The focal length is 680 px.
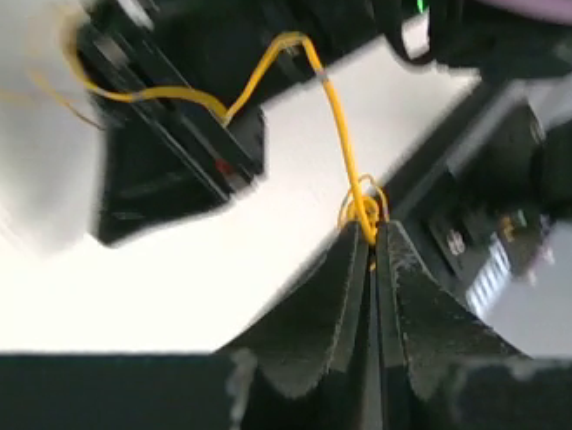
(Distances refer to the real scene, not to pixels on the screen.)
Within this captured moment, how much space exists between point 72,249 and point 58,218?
0.76 inches

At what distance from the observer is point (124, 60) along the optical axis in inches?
10.59

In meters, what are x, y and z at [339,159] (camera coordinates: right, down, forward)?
(0.042, -0.043, 0.522)

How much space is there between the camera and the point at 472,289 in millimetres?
597

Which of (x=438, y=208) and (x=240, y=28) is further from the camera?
(x=438, y=208)

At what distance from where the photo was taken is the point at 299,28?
0.27 metres

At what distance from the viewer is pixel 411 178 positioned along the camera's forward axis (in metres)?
0.56

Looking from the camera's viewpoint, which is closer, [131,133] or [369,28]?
[369,28]

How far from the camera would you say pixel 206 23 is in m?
0.27

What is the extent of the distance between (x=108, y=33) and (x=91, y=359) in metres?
0.25

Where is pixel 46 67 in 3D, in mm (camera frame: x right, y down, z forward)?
(-134, -84, 399)

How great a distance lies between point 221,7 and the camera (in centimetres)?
27.0

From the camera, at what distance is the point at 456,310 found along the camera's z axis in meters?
0.09

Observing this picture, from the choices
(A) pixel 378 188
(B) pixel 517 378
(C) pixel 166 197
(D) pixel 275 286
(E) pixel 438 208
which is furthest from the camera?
(E) pixel 438 208

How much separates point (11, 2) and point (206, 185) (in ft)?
0.57

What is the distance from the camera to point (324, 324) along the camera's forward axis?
3.51 inches

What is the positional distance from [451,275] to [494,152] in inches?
4.88

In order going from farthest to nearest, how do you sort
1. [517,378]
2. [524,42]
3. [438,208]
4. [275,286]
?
[438,208] > [275,286] > [524,42] > [517,378]

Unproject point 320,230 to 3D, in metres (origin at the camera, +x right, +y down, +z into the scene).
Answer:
(0.027, 0.011, 0.507)

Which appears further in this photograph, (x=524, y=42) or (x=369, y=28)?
(x=369, y=28)

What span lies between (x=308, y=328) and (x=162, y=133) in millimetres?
218

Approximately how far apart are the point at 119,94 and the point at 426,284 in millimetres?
209

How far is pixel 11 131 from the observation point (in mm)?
388
